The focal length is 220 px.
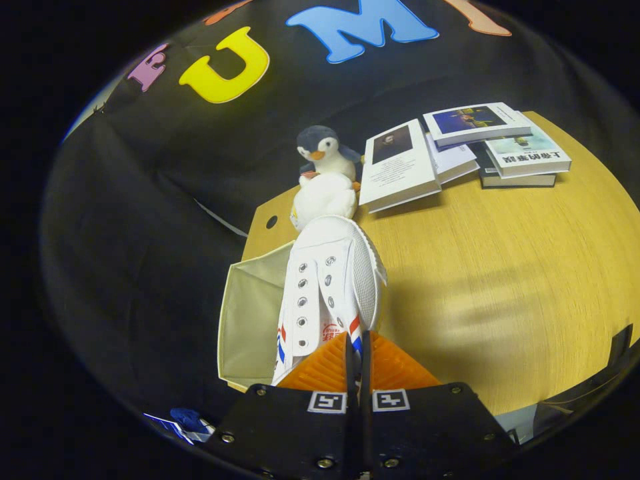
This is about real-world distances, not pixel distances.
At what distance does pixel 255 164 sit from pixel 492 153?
2.483ft

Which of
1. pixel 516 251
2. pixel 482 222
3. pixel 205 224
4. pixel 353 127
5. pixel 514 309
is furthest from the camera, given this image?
pixel 205 224

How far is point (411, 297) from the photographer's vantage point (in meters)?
0.27

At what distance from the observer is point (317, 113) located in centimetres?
56.4

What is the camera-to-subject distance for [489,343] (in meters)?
0.17

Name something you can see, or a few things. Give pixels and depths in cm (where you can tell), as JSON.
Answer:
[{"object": "open cream fabric storage box", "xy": [252, 313]}, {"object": "wooden table", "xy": [512, 280], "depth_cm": 18.7}, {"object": "plush penguin", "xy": [325, 177], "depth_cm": 41.2}, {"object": "white canvas shoe", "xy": [329, 280]}]

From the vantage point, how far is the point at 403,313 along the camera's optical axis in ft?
0.86

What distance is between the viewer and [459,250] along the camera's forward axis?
0.25 meters

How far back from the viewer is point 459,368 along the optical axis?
180 millimetres

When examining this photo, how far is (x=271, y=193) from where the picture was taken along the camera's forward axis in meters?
0.85

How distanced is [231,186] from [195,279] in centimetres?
47.4

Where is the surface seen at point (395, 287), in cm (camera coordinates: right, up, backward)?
(10.5, -7.6, -28.8)

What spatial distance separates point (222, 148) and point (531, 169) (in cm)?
89.0

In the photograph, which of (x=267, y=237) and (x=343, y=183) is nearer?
(x=343, y=183)

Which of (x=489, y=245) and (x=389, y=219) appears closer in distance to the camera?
(x=489, y=245)

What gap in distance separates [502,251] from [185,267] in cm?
102.5

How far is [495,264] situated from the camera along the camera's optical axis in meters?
0.21

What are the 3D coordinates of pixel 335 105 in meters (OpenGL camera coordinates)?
(0.025, 0.458, -0.534)
